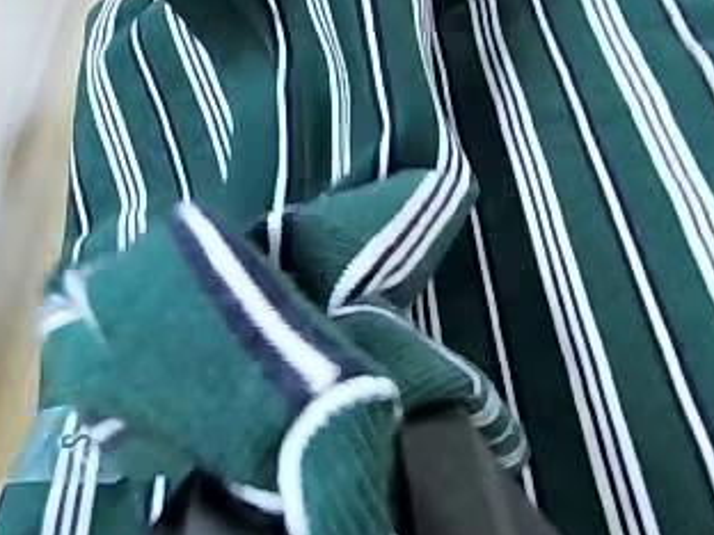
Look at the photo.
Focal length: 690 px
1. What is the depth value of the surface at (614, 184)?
I'd estimate 19.4 centimetres.
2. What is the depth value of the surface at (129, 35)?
I'd estimate 26.8 centimetres.
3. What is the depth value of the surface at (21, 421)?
I'd estimate 21.2 centimetres.
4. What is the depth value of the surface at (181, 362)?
I'd estimate 7.0 centimetres.
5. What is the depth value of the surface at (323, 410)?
I'd estimate 6.3 centimetres.
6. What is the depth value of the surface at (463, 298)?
I'd estimate 18.4 centimetres.
